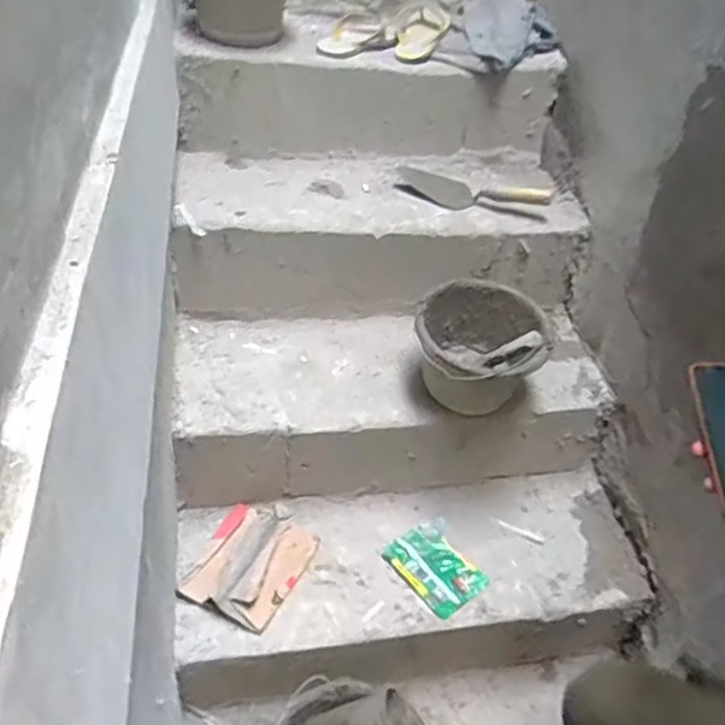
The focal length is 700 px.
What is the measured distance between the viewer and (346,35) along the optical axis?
1473 millimetres

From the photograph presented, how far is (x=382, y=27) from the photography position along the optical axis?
1.49 meters

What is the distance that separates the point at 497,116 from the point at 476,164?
10.8 centimetres

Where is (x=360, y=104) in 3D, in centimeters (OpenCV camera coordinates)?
(-0.4, -53.8, 146.2)

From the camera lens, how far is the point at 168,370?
1.22 meters

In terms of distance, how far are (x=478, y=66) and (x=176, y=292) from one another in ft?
2.44

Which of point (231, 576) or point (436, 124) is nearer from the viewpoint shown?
point (231, 576)

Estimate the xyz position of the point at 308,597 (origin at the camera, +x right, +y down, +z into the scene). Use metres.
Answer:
(-0.089, 0.392, 1.170)

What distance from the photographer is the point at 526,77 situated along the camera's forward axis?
145.4cm

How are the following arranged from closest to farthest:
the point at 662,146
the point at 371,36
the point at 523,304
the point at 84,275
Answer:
the point at 84,275 → the point at 662,146 → the point at 523,304 → the point at 371,36

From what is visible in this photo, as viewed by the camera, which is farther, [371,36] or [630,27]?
[371,36]

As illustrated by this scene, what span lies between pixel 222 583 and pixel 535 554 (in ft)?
1.84

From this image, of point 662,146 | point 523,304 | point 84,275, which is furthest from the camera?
point 523,304

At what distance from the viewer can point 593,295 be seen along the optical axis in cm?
136.5

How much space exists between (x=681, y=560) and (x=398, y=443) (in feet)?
1.69

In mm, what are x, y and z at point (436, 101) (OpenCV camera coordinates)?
(153, -539, 1451)

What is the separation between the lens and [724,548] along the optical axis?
1084mm

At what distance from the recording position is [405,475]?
1347mm

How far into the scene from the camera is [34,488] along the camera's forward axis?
328mm

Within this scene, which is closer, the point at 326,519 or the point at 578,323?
the point at 326,519

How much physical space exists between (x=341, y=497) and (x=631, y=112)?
2.793 feet

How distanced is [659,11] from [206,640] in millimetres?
1225

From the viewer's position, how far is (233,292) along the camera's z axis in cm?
133.2
